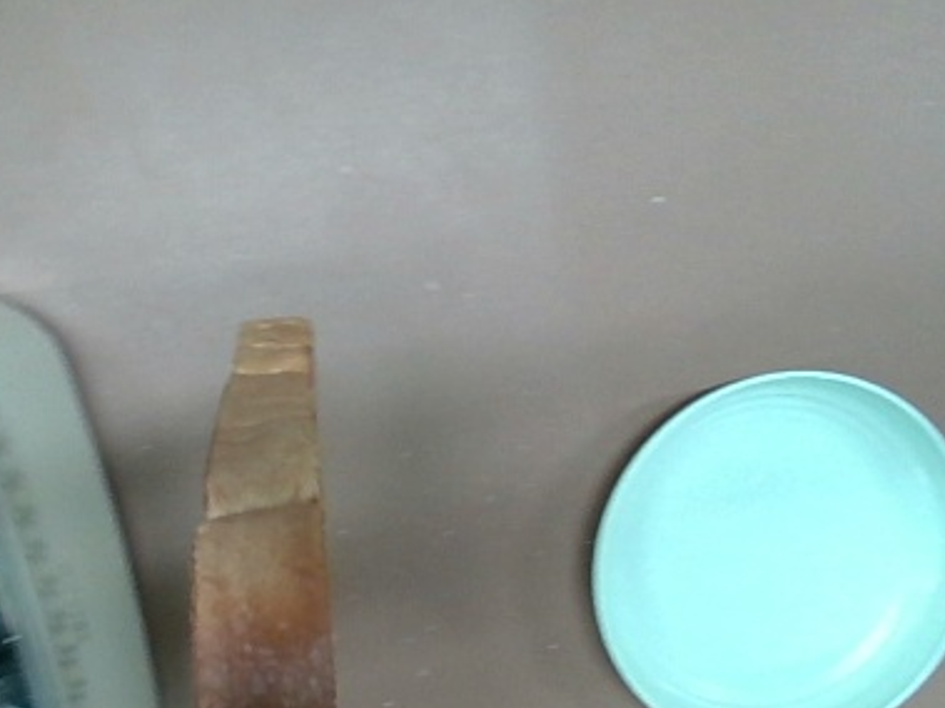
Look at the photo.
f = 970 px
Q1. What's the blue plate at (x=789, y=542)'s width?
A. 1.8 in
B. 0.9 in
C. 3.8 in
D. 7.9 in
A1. D.

